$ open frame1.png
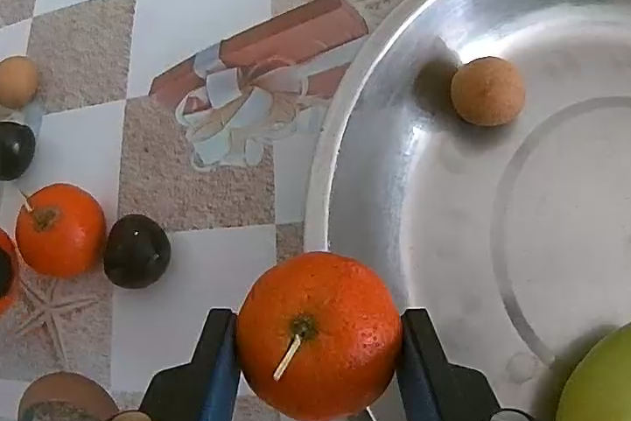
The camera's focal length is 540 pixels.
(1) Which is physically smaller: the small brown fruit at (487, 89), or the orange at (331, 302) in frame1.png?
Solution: small brown fruit
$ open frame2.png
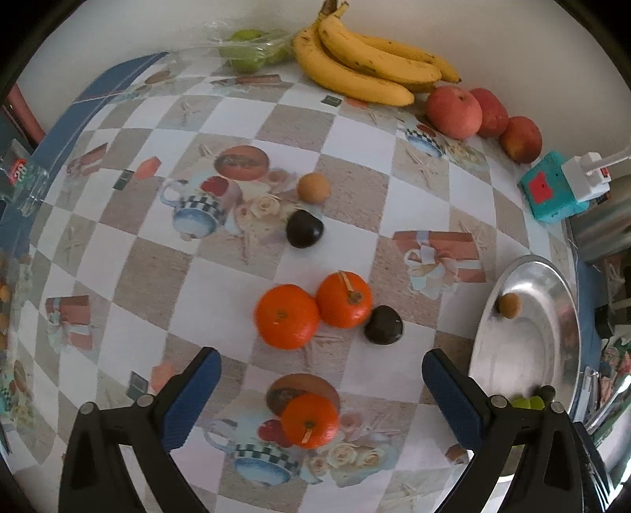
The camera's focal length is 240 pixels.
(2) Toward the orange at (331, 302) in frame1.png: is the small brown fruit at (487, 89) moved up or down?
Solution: down
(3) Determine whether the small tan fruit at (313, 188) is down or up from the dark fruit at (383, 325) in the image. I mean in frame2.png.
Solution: up
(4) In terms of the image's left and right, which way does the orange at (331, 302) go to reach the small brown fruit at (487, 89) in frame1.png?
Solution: right
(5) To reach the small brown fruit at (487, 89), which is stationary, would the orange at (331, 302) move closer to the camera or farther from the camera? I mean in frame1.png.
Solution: farther
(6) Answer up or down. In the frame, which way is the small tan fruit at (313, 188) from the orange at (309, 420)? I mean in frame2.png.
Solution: up
